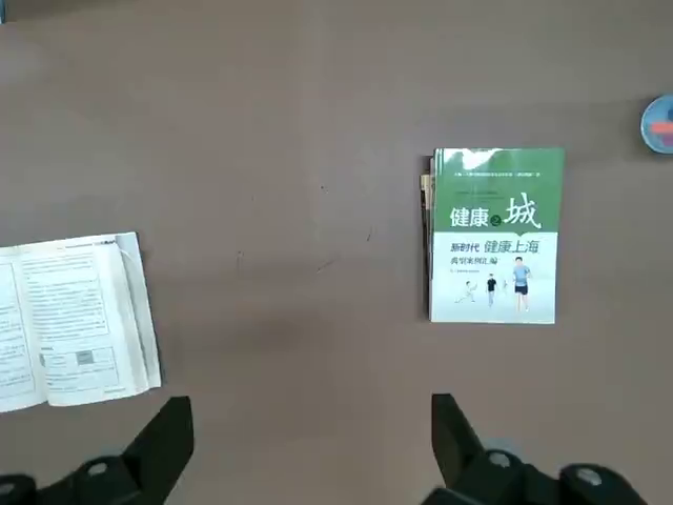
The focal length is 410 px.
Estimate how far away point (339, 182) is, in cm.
59.2
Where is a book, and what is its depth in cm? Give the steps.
Pixel: (78, 341)
Edge pixels: (63, 240), (81, 403)
Apparent span = sqrt((81 - 63)^2 + (403 - 240)^2) = 164 px
True span ≈ 24.0 cm
Depth = focal length * true span / apparent span = 410 * 24.0 / 164 = 60.0 cm
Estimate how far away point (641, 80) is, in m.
0.572
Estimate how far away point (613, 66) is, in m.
0.571
